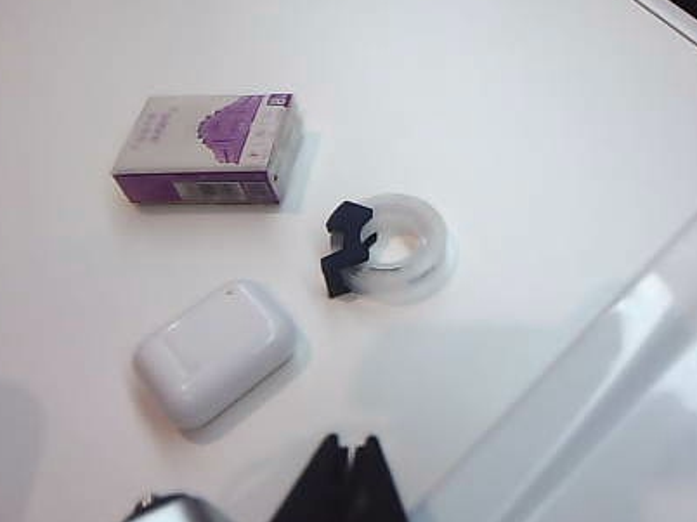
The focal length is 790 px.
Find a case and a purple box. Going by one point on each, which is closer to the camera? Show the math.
Case: at (214, 351), depth ≈ 29.3 cm
Purple box: at (205, 150), depth ≈ 36.1 cm
Depths: 29.3 < 36.1
Closer to the camera: case
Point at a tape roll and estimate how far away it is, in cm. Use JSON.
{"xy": [392, 247], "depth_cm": 33.4}
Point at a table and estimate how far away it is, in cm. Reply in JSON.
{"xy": [39, 97], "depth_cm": 45.6}
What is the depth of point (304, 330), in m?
0.320
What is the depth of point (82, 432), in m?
0.300
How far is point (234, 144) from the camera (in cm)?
36.2
